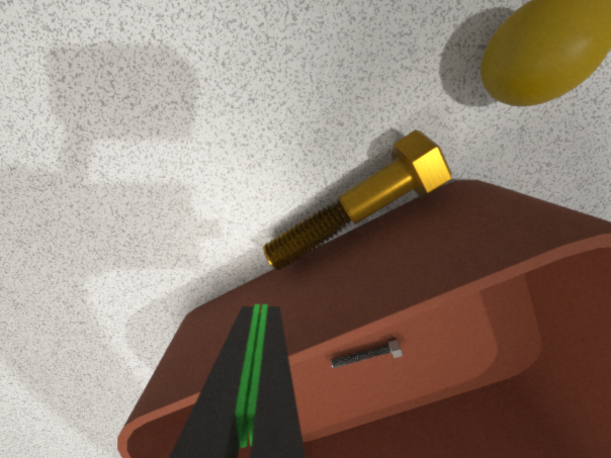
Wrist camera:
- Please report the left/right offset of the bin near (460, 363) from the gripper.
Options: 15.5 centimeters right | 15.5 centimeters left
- 15.5 centimeters right
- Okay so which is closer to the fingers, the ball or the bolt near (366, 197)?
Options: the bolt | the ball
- the bolt
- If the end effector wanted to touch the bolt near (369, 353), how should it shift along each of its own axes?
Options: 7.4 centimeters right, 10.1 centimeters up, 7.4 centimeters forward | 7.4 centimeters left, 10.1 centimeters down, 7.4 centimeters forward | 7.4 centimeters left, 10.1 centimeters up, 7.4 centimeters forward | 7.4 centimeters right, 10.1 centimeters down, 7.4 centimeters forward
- 7.4 centimeters right, 10.1 centimeters down, 7.4 centimeters forward
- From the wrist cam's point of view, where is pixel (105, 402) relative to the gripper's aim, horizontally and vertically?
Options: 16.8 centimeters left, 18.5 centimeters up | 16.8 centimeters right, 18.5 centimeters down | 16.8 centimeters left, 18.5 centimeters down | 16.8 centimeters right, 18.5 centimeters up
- 16.8 centimeters left, 18.5 centimeters down
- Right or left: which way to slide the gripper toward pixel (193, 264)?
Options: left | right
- left
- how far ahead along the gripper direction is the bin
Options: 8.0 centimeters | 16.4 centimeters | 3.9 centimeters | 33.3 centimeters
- 8.0 centimeters
